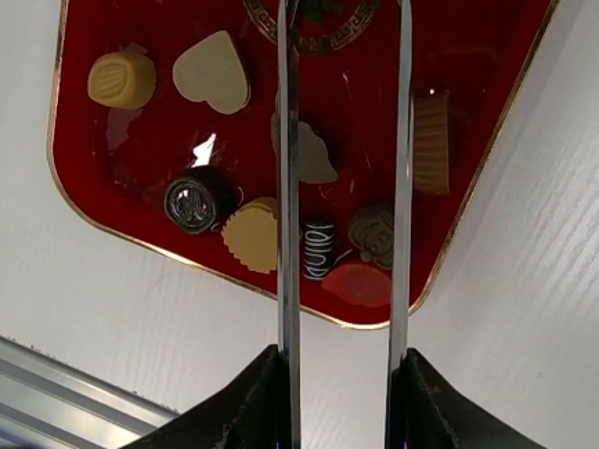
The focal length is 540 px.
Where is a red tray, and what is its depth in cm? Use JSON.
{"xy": [480, 14], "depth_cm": 19.0}
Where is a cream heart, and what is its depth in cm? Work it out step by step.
Pixel: (206, 72)
Edge pixels: (195, 46), (229, 114)
Size in pixels = sqrt((229 - 195)^2 + (114 - 46)^2) = 76 px
Physical size: about 2.7 cm
Depth = focal length * physical size / size in pixels = 540 * 2.7 / 76 = 19.2 cm
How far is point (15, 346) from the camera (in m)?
0.287
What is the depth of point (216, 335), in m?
0.262
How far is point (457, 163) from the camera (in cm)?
19.9
